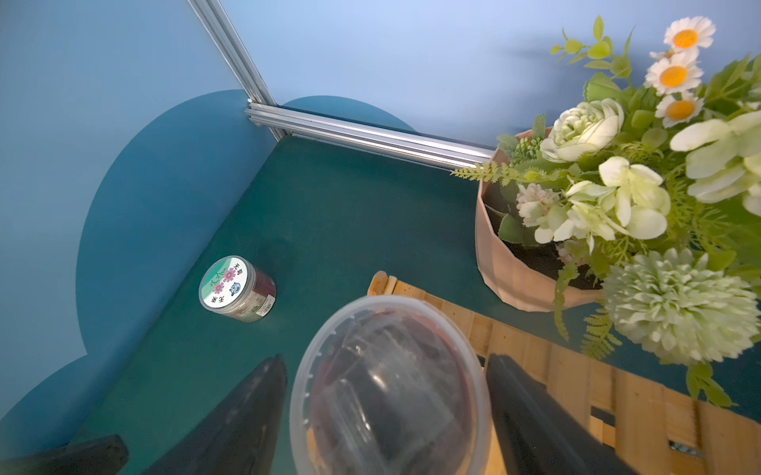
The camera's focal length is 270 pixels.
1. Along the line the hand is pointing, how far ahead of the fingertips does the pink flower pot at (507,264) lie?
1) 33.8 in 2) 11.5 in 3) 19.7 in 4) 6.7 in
4
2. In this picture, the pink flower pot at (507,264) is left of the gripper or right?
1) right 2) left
1
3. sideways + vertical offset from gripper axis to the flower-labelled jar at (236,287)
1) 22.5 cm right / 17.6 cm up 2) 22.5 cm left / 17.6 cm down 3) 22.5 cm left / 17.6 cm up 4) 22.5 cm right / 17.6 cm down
2
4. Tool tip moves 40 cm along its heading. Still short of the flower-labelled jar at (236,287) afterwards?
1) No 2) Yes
1
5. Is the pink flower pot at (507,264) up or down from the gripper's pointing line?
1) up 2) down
2
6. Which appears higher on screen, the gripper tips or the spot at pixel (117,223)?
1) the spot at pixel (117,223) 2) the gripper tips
1
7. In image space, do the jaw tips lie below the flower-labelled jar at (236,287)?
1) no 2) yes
2
